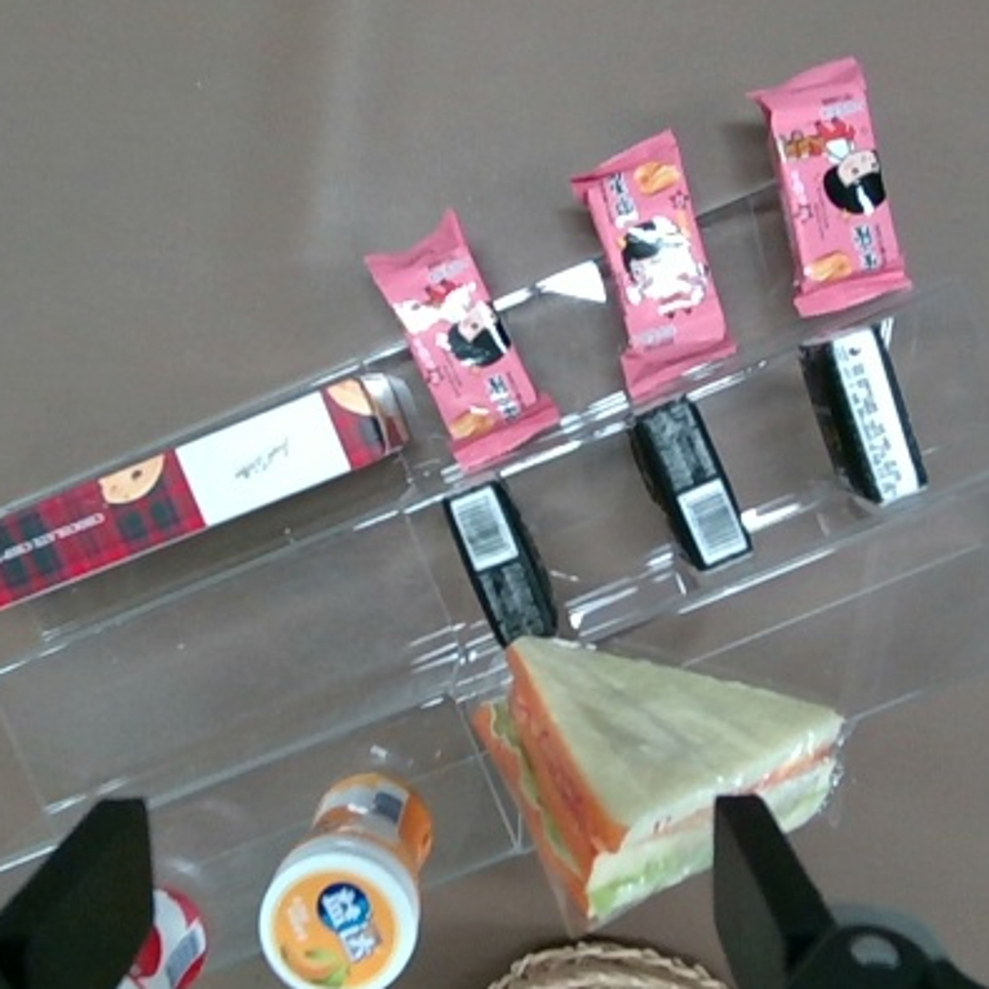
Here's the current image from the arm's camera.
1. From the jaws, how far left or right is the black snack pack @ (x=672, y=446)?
Right by 8.1 cm
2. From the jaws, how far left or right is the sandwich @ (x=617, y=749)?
Right by 4.9 cm
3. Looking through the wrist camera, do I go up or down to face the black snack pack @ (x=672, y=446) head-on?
Up
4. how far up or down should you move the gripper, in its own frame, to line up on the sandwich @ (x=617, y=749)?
Down by 6.4 cm
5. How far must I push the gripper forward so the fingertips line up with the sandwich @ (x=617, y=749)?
17.2 cm
